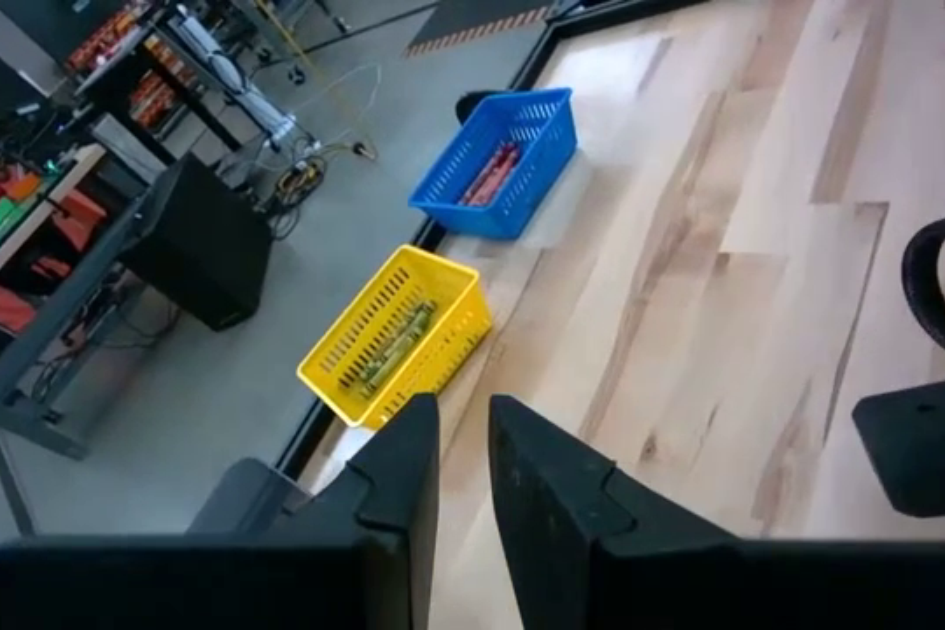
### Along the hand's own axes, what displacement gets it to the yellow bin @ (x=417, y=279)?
left by 0.3 inches, down by 3.5 inches, forward by 16.3 inches

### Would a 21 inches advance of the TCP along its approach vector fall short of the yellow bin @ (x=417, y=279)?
nope

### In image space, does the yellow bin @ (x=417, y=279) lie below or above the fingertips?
above

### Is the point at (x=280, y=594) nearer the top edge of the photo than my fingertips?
nope

